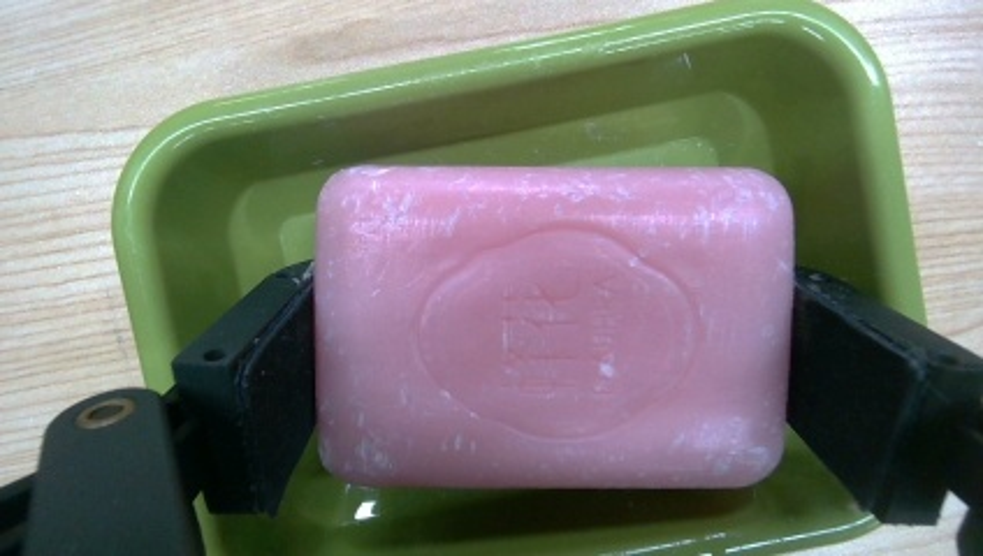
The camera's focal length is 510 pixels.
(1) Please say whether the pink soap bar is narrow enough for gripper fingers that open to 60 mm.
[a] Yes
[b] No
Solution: [a] Yes
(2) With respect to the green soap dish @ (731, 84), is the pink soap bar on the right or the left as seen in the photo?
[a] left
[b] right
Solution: [a] left
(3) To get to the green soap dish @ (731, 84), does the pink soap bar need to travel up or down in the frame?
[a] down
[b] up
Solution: [b] up
